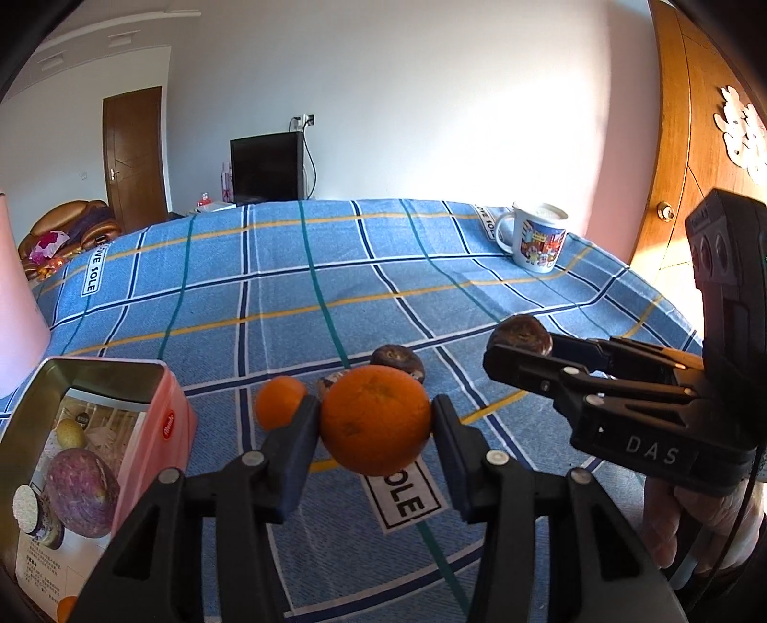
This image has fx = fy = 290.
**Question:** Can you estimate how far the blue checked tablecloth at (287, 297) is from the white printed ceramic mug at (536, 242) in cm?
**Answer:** 35.0 cm.

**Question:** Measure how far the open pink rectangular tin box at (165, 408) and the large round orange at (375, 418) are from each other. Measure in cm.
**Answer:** 11.4 cm.

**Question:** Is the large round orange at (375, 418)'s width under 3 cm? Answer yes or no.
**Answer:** No.

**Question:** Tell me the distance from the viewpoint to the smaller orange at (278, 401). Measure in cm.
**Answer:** 14.9 cm.

